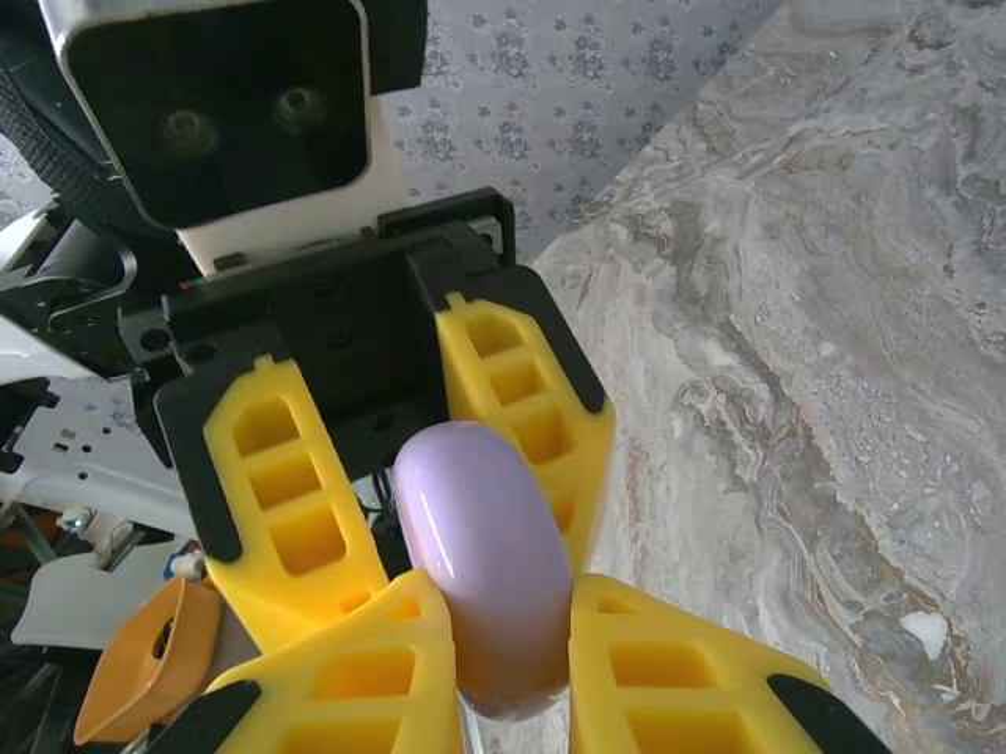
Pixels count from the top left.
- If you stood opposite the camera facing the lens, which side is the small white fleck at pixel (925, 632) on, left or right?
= left
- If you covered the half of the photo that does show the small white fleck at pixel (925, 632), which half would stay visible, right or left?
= left
